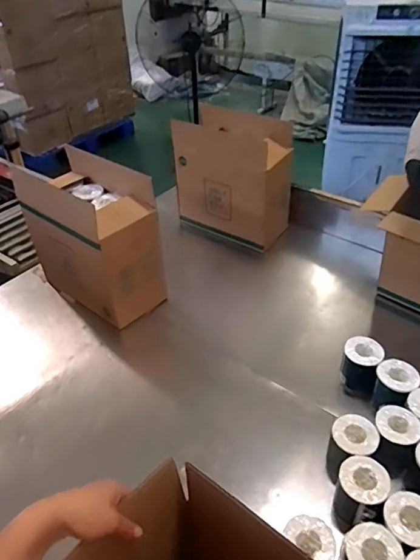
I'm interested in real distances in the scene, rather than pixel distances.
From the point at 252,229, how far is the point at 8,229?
3.977 ft

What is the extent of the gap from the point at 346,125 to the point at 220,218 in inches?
51.38

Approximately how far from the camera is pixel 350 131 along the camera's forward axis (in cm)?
250.5

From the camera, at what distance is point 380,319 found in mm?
1435

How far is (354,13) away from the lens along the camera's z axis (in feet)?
7.25

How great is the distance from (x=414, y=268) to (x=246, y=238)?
22.25 inches

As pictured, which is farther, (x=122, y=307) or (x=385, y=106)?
(x=385, y=106)

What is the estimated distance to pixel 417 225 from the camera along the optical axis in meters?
1.09

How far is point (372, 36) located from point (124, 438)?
216.5 centimetres

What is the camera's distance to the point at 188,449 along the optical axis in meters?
1.07

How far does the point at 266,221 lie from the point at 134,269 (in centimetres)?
54.1

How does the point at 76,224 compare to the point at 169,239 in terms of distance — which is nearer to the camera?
the point at 169,239

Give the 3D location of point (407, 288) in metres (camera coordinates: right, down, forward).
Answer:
(0.567, 0.025, 1.291)

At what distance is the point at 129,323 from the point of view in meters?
1.35

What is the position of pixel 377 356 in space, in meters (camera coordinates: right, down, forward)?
(0.406, 0.186, 1.087)

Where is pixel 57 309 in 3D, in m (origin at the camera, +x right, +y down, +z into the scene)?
(-0.482, 0.093, 1.426)

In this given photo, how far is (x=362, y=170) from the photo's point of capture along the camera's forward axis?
2.56m

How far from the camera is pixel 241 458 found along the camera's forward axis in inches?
41.70

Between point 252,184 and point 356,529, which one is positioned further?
point 252,184

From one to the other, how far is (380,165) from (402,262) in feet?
4.83

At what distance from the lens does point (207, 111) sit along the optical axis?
1.61 meters

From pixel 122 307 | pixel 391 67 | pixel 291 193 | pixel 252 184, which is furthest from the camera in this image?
pixel 391 67

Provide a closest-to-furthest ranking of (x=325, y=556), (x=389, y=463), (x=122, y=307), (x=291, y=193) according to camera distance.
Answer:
(x=325, y=556), (x=389, y=463), (x=122, y=307), (x=291, y=193)
